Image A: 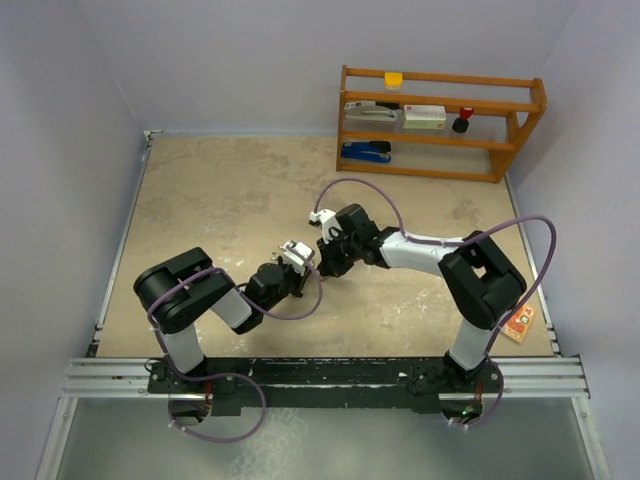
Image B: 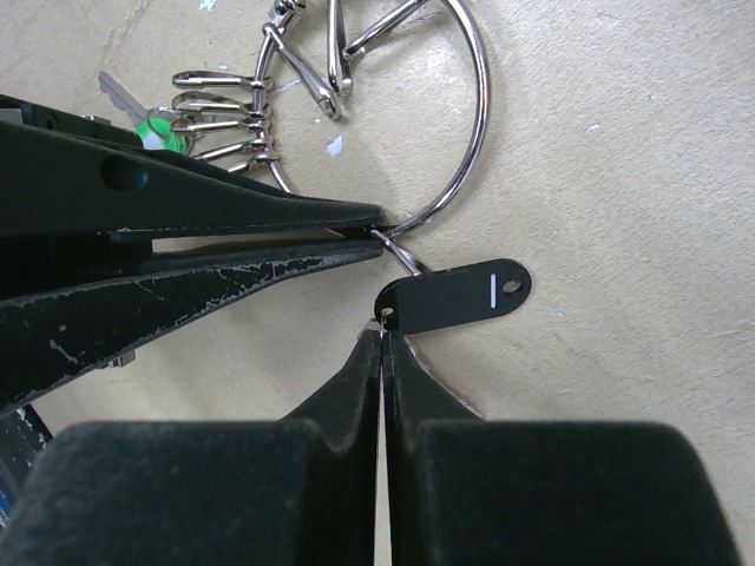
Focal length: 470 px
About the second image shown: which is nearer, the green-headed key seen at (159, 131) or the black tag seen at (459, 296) The black tag
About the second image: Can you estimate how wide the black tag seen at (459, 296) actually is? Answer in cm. About 1.9 cm
